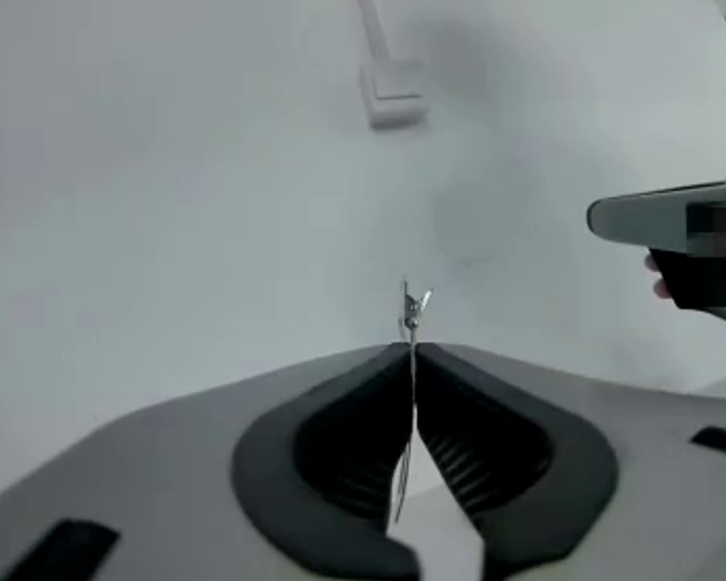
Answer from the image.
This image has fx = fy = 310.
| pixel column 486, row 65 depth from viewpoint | 39.8 centimeters. |
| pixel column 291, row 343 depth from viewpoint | 40.3 centimeters. |
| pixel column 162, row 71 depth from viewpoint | 34.2 centimeters. |
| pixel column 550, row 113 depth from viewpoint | 42.1 centimeters. |
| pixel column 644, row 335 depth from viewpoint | 48.5 centimeters. |
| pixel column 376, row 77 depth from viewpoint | 33.8 centimeters. |
